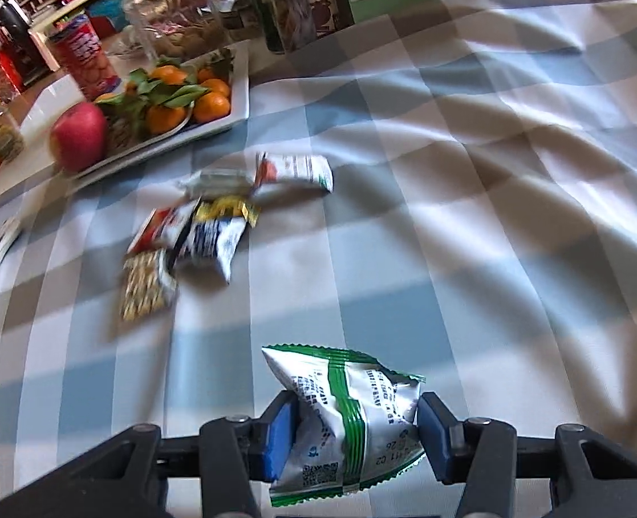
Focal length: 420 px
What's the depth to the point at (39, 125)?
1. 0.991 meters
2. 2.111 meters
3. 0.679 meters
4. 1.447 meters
3
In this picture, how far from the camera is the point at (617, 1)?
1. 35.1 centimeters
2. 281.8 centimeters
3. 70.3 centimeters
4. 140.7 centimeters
1
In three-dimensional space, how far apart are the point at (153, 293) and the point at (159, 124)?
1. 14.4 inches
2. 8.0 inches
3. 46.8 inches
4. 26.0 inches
2
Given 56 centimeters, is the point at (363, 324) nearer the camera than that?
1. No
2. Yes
2
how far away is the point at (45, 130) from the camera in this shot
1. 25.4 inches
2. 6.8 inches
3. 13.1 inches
1
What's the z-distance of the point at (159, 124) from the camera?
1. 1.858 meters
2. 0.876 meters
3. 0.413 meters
3
